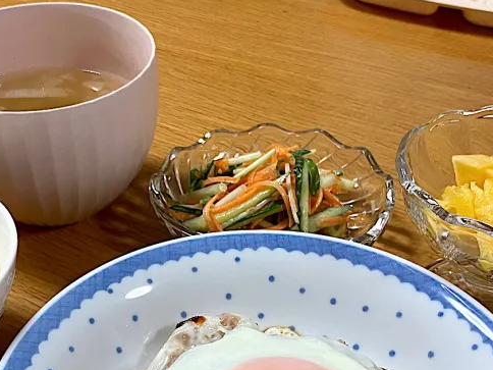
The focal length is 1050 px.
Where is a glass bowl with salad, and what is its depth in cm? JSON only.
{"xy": [272, 185], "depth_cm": 50.0}
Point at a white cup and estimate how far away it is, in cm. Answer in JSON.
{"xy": [46, 140], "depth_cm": 46.7}
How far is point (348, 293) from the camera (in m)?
0.450
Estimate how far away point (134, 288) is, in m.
0.448
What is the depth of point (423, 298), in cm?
43.5
